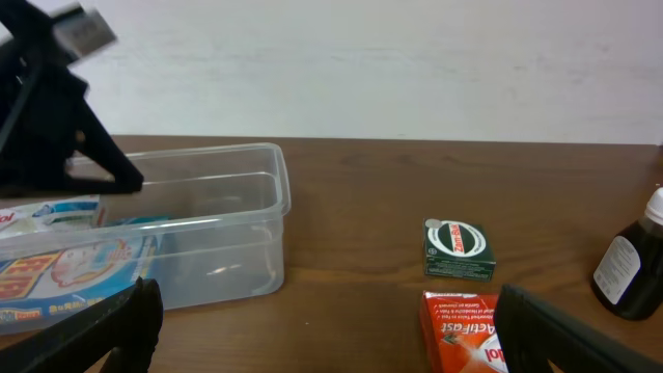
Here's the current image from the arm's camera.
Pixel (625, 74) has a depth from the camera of 53.4 cm.
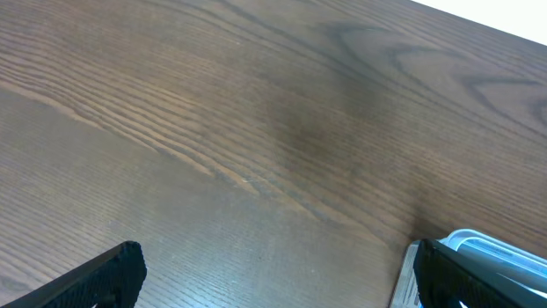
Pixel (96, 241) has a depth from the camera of 32.3 cm.
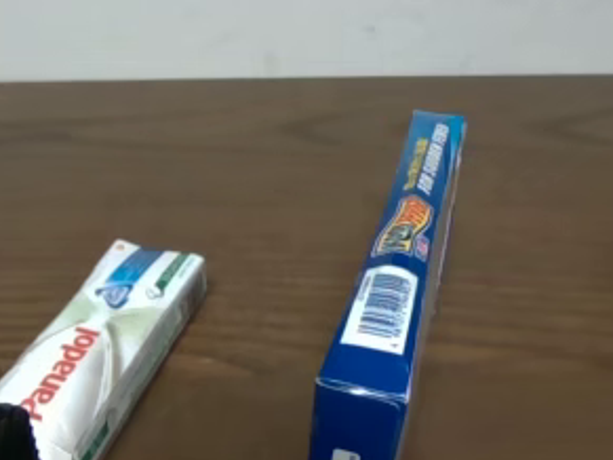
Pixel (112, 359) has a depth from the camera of 29.9 cm.
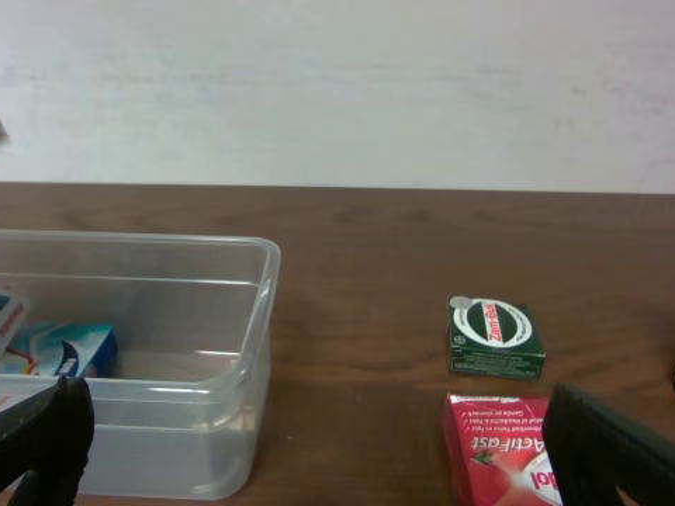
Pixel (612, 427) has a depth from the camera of 7.6 cm.
